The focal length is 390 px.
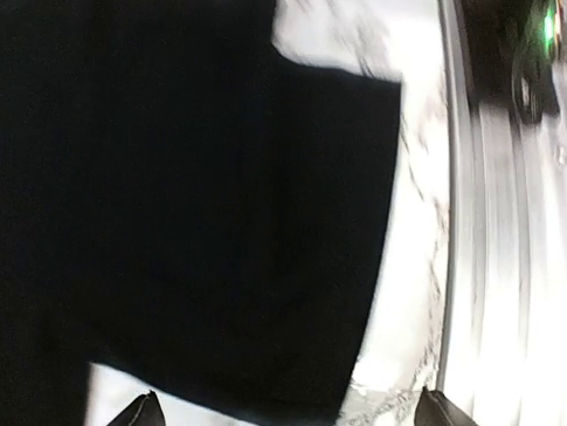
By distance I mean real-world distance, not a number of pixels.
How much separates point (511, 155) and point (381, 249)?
10.1 cm

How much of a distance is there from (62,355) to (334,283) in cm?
13.3

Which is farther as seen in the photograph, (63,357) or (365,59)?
(365,59)

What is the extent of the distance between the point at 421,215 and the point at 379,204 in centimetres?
2.2

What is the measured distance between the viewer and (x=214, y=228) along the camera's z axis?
180 mm

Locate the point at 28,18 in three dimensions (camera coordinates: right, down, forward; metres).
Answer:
(-0.194, -0.147, 0.231)

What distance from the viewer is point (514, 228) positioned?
7.25 inches

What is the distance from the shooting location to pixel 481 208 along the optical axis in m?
0.187

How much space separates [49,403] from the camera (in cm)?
15.0

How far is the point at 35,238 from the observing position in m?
0.176

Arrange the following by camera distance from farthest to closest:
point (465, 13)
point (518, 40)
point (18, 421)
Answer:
1. point (465, 13)
2. point (518, 40)
3. point (18, 421)

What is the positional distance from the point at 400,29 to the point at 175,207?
0.580ft

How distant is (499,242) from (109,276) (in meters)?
0.193

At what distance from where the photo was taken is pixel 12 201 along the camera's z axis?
183 mm

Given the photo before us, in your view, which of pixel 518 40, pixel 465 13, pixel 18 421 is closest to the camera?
pixel 18 421

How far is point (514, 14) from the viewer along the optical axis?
0.691 ft

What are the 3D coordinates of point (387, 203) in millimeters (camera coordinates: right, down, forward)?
(50, -5, 186)

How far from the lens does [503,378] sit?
0.519 ft

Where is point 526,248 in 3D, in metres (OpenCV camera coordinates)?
(0.128, 0.019, 0.180)

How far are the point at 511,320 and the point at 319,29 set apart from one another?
198 mm

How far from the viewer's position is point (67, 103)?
203mm

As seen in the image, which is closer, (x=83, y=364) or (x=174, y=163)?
(x=83, y=364)

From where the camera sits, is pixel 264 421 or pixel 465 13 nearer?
pixel 264 421
